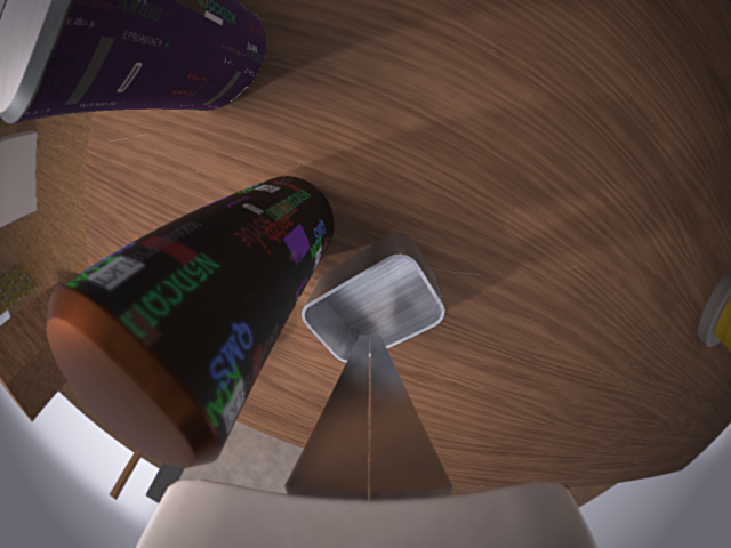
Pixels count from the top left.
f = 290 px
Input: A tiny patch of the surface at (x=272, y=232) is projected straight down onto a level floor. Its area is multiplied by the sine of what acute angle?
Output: 0 deg
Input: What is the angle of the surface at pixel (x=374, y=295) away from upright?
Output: 90 deg
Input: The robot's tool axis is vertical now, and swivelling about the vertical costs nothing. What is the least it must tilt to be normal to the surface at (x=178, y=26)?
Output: 90 deg
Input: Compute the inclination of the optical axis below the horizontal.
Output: 63 deg
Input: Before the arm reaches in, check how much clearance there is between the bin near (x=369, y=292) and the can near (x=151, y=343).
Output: 1 cm
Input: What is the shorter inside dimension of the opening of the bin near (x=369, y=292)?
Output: 4 cm
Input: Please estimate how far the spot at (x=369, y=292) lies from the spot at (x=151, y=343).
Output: 14 cm
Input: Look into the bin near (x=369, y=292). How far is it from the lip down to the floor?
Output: 3 cm
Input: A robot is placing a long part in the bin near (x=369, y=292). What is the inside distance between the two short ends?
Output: 6 cm
